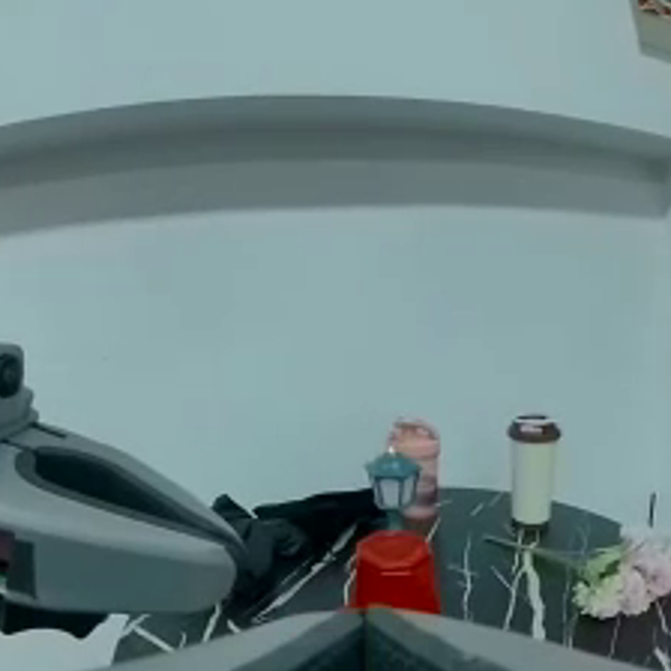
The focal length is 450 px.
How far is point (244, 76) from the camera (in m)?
0.646
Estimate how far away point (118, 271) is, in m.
0.802
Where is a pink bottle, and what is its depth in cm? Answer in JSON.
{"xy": [411, 438], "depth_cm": 80.0}
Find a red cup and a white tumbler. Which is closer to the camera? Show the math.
Red cup: at (390, 561), depth ≈ 26.0 cm
White tumbler: at (531, 438), depth ≈ 70.4 cm
Depths: 26.0 < 70.4
Closer: red cup
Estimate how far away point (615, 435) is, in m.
1.093
